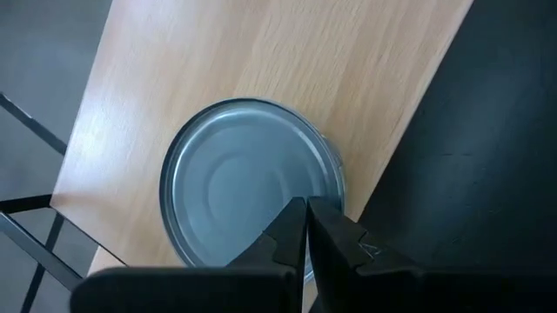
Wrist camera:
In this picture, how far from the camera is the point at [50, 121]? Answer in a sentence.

That's 1.600 meters.

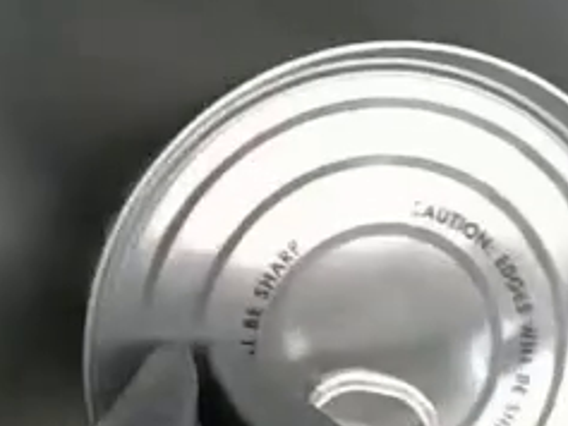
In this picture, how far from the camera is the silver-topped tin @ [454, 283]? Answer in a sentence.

That's 0.136 meters.

